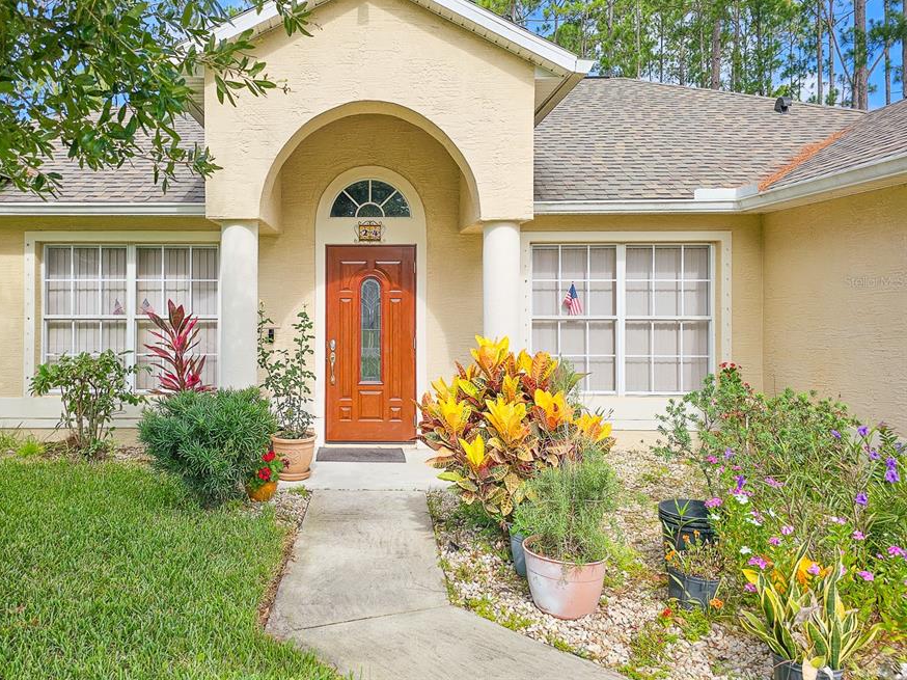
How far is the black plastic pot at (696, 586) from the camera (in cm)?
387.9
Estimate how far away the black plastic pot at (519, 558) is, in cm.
439.5
